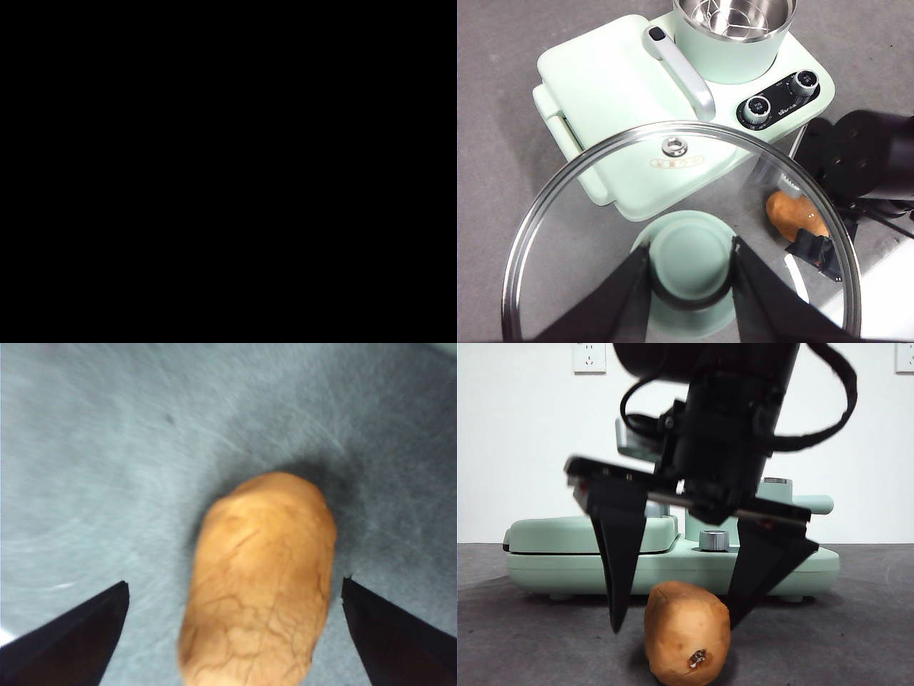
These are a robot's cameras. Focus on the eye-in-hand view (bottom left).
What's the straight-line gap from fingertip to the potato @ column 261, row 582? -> About 0.025 meters.
